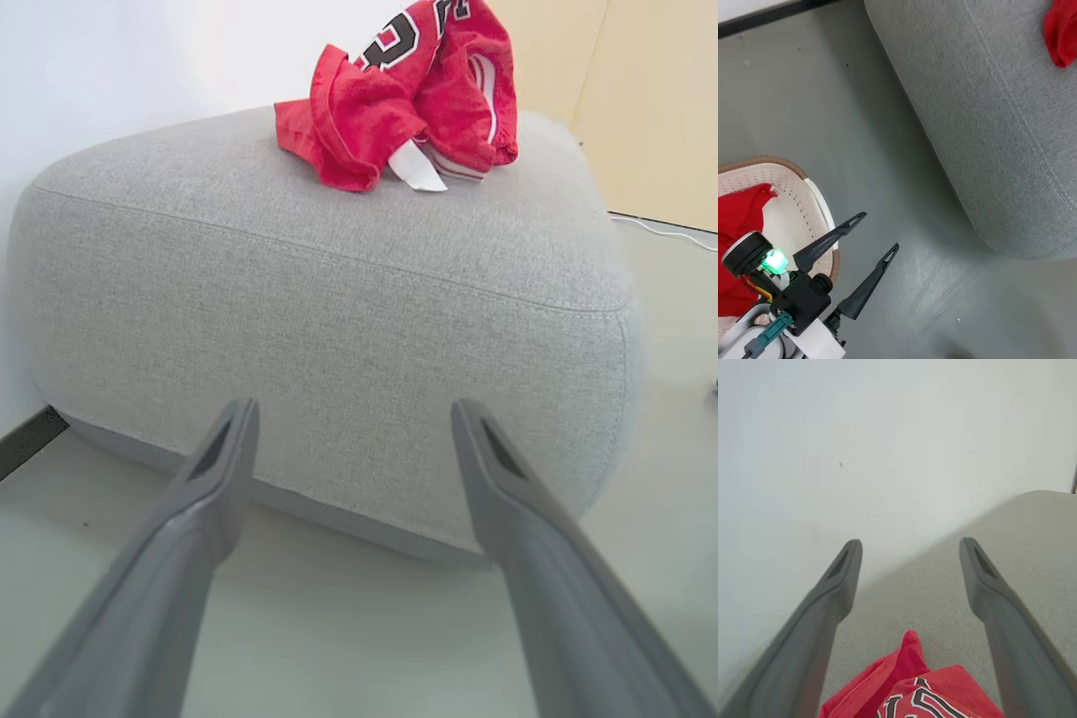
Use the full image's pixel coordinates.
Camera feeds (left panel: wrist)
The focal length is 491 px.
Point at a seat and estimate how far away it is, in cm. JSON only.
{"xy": [325, 300], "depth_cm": 33.3}
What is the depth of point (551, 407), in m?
0.317
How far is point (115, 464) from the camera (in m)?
0.574
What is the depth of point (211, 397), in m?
0.392
